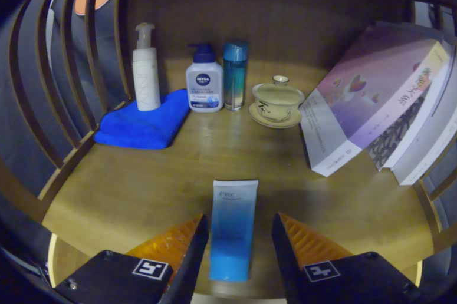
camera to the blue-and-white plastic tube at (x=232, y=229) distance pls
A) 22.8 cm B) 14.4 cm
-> B
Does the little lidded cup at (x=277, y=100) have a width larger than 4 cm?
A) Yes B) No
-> A
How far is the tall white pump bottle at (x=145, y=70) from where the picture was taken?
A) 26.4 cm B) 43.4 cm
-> A
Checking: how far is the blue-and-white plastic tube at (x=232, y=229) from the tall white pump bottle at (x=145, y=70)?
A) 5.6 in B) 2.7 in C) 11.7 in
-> C
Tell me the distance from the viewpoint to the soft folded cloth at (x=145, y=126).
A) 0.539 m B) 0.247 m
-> B
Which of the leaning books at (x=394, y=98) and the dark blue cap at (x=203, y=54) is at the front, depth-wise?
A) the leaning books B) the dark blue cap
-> A
